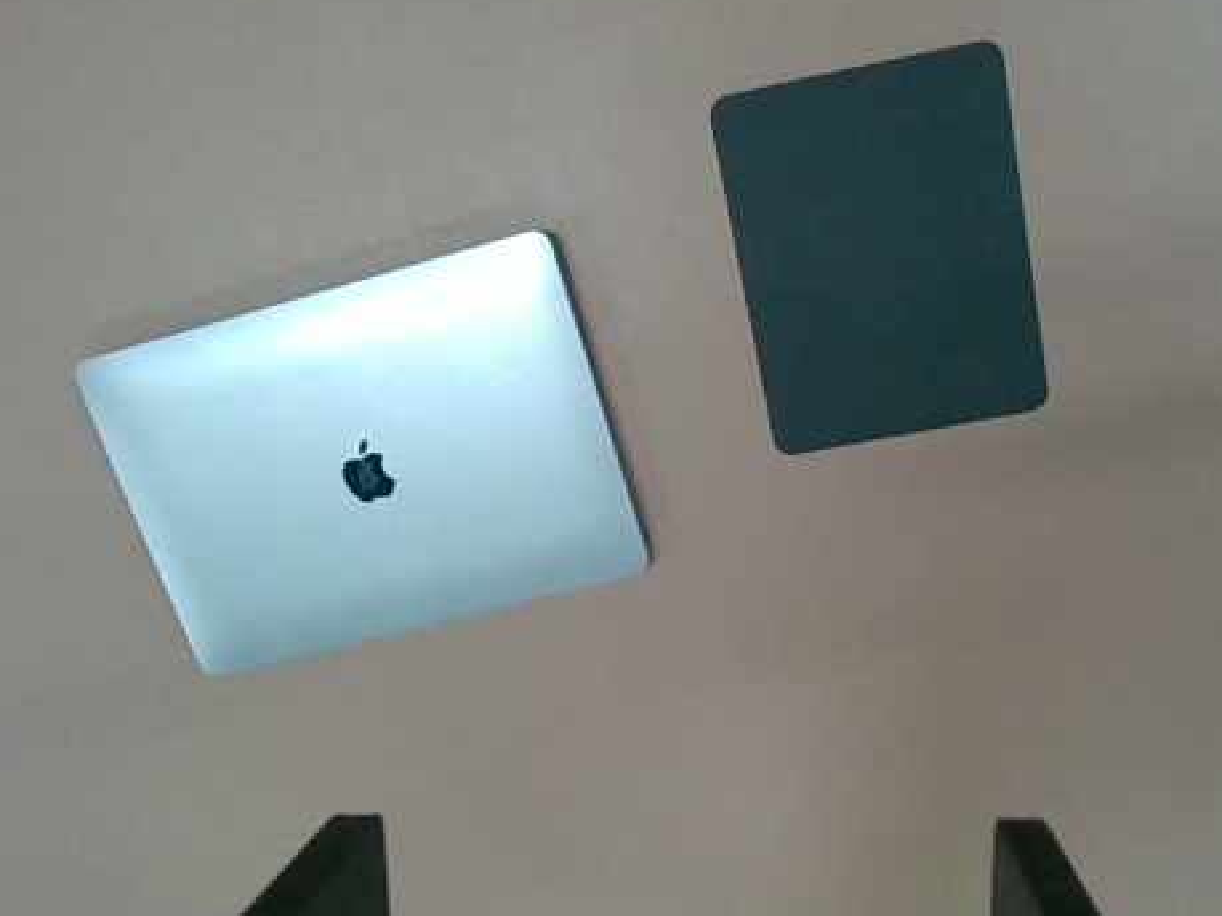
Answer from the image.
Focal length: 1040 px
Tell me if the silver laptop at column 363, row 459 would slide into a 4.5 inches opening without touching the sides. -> no
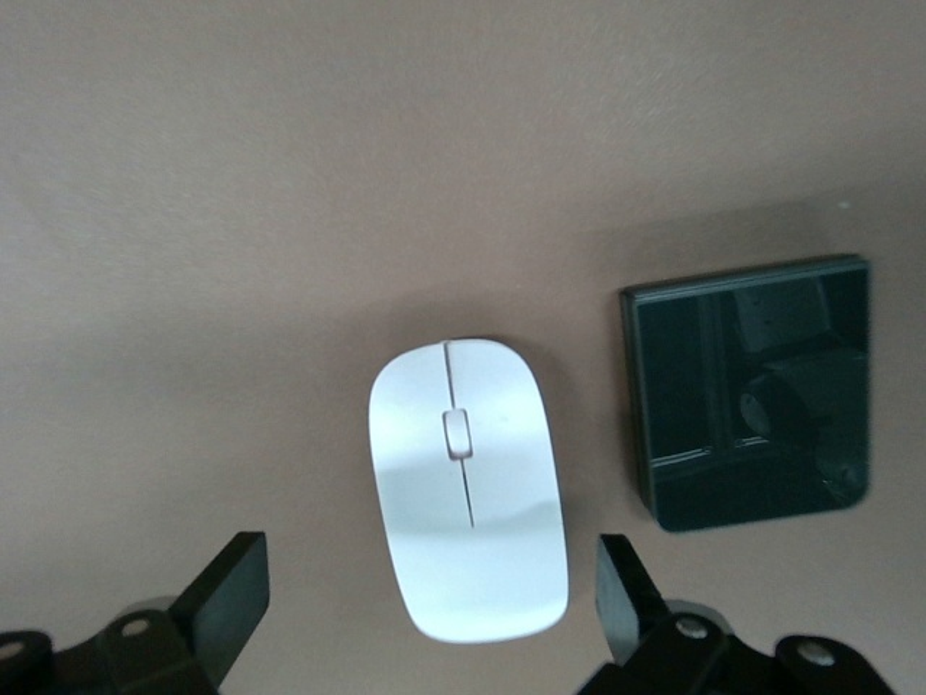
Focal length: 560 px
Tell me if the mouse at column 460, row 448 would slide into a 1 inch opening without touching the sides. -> no
